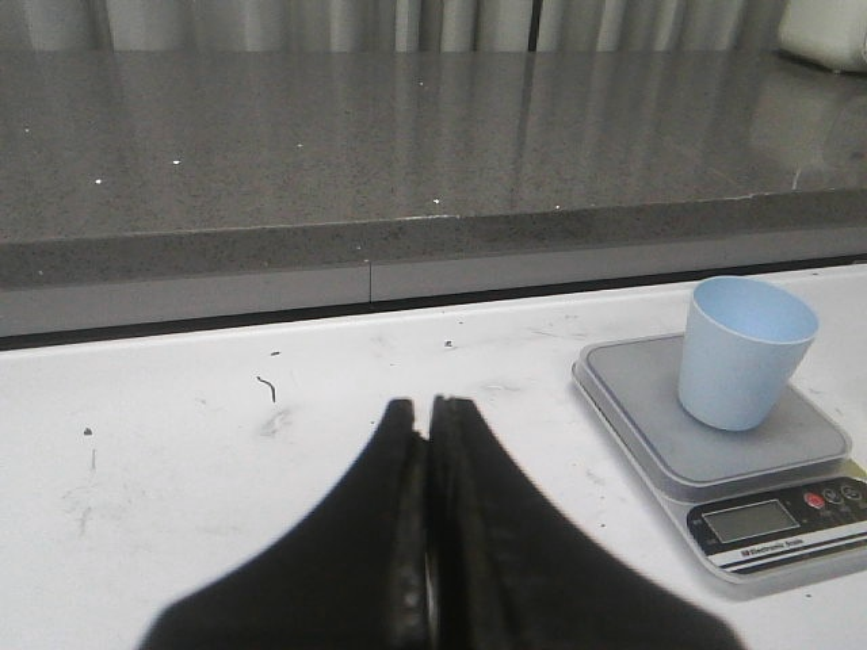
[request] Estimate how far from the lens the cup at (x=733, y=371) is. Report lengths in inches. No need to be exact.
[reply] 16in.
